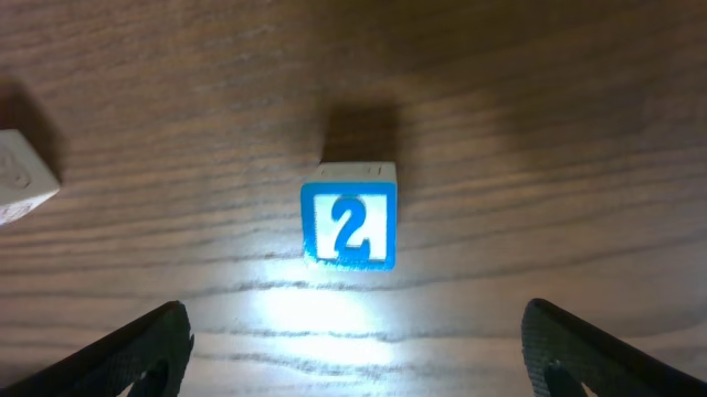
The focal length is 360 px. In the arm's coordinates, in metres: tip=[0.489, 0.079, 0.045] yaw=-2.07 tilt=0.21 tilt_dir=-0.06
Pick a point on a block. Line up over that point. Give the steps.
Block: pixel (349, 191)
Where the gripper would land: (357, 282)
Offset right in the picture ≈ -0.002 m
Offset up in the picture ≈ 0.032 m
Picture right, in the arm's axes = (cos(yaw), sin(yaw)) = (cos(-2.07), sin(-2.07)) = (-0.479, -0.878)
Picture up, in the arm's axes = (-sin(yaw), cos(yaw)) = (0.878, -0.479)
Move = offset right × picture right + offset up × picture up = -0.002 × (-0.479, -0.878) + 0.032 × (0.878, -0.479) = (0.029, -0.014) m
Goal = tip + move = (0.489, 0.079) + (0.029, -0.014) = (0.518, 0.065) m
Length of the move = √(0.029² + (-0.014)²) = 0.032 m
Lined up to begin with (within 0.02 m)? 0.032 ≥ 0.02, so no
